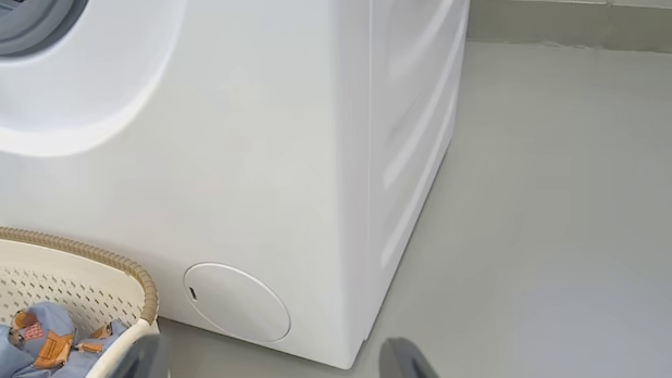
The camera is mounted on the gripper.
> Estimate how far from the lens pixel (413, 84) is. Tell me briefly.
From the lens, pixel (413, 84) is about 50.1cm away.
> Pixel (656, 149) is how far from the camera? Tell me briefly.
The distance between the lens and pixel (656, 149) is 79.1cm.
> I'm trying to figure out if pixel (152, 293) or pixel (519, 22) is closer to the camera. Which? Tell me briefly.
Comparing how far pixel (152, 293) and pixel (519, 22) are from the camera, the nearer is pixel (152, 293).
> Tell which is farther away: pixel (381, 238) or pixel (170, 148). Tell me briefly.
Of pixel (381, 238) and pixel (170, 148), the one sitting further away is pixel (381, 238).
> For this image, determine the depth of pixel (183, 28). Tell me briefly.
Measured from the camera, pixel (183, 28) is 33.2cm away.
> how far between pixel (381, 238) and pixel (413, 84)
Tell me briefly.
The real-world distance between pixel (381, 238) and pixel (413, 84) is approximately 13.4cm.
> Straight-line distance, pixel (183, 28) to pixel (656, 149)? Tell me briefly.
The actual distance between pixel (183, 28) and pixel (656, 149) is close to 68.7cm.
